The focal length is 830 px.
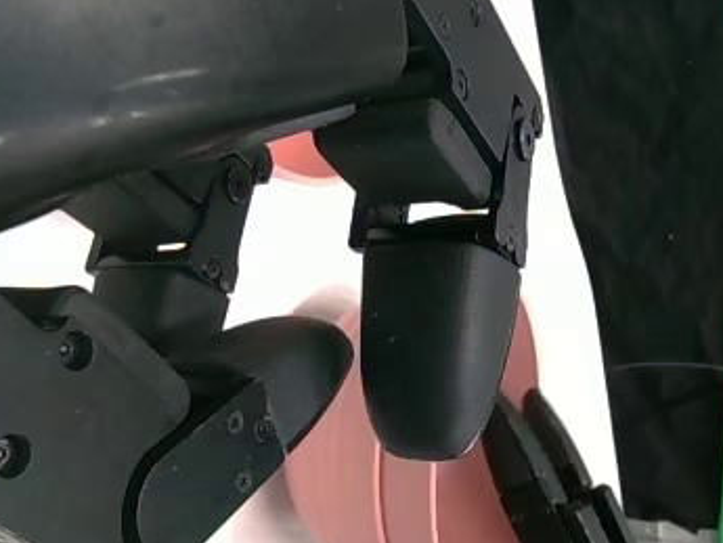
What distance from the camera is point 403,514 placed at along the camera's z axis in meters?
0.255

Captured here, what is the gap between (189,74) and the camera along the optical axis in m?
0.068

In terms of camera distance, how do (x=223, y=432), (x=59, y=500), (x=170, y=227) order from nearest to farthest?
(x=59, y=500) < (x=223, y=432) < (x=170, y=227)

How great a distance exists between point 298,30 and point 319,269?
251 millimetres

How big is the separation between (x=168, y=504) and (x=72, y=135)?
0.169 feet

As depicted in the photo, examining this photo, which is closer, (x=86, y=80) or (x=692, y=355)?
(x=86, y=80)

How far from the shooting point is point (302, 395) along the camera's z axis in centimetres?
12.7

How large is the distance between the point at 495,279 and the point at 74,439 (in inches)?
2.71

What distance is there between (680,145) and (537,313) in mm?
403

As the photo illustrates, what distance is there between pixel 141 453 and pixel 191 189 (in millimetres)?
48

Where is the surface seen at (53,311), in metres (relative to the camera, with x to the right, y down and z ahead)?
(-0.031, 0.004, 0.087)

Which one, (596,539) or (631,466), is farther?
(631,466)

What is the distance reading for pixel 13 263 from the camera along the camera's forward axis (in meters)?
0.208

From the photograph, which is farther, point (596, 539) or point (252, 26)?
point (596, 539)

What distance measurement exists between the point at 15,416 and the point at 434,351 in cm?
6.4

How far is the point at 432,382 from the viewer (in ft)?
0.420

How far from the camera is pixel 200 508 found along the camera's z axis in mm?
103

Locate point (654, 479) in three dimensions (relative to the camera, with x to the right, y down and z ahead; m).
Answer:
(0.400, 0.284, 1.099)

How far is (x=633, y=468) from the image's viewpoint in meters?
1.104

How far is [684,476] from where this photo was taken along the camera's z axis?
107.7 centimetres

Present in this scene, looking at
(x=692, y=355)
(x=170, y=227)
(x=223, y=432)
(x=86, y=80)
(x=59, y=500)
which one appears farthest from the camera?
(x=692, y=355)

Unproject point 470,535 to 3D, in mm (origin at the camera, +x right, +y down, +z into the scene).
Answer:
(41, 99, 307)

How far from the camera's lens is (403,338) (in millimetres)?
132
